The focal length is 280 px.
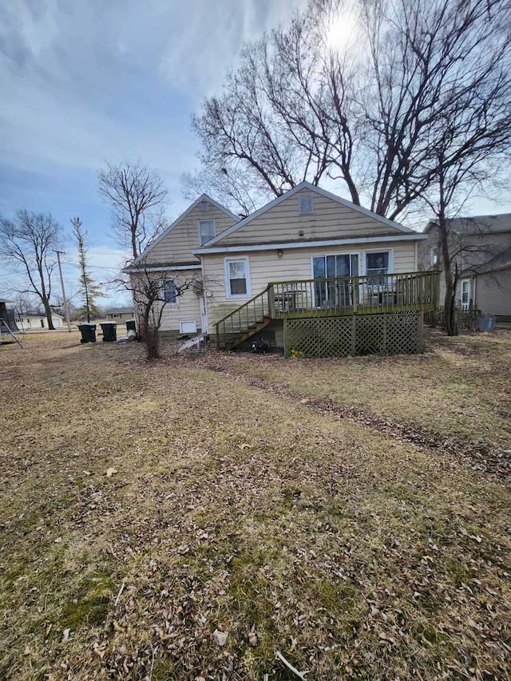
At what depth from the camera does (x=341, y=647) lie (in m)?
1.55

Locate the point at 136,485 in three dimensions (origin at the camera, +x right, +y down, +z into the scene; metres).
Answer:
(-1.27, 1.54, 3.03)

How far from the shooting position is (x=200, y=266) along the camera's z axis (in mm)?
15078

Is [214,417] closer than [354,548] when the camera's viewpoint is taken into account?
No

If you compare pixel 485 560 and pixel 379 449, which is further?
pixel 379 449

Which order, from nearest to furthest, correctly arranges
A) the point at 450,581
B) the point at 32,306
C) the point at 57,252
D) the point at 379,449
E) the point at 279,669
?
the point at 279,669 < the point at 450,581 < the point at 379,449 < the point at 57,252 < the point at 32,306

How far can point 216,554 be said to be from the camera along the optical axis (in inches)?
85.0

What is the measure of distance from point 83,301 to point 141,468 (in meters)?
36.9

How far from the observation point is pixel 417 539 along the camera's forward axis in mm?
2232

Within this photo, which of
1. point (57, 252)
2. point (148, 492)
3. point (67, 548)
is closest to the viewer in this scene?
point (67, 548)

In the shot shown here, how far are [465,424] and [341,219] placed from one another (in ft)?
29.6

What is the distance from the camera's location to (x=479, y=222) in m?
19.4

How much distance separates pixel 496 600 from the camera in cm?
176

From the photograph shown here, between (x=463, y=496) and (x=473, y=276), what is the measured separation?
2233 centimetres

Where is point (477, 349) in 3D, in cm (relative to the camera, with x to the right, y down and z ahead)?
(775, 31, 992)

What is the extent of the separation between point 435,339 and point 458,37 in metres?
14.6

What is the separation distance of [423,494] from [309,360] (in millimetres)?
6425

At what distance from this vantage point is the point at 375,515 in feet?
8.17

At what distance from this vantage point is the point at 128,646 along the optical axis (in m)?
1.58

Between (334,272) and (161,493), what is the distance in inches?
399

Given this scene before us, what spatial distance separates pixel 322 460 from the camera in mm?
3402

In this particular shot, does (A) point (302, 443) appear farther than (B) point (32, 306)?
No

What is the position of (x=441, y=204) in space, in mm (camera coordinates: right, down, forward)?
(8846, -6441, 13461)
